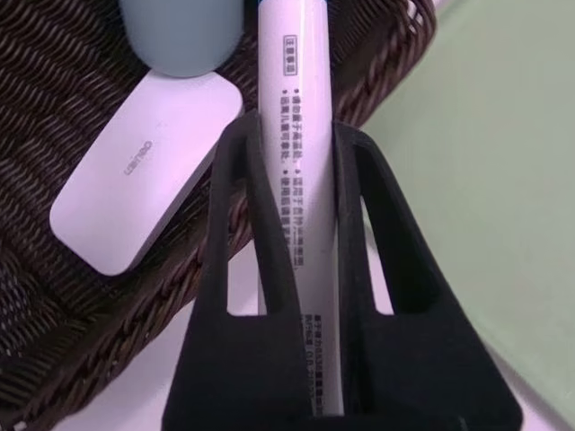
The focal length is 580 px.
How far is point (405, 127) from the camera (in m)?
0.352
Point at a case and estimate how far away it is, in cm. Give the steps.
Pixel: (144, 173)
Edges: (77, 254), (211, 73)
Size in the image = sqrt((211 - 77)^2 + (254 - 73)^2) = 225 px
True size: about 13.0 cm
Depth = focal length * true size / size in the image = 580 * 13.0 / 225 = 33.5 cm
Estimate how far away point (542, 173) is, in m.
0.330
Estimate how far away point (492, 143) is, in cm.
34.0
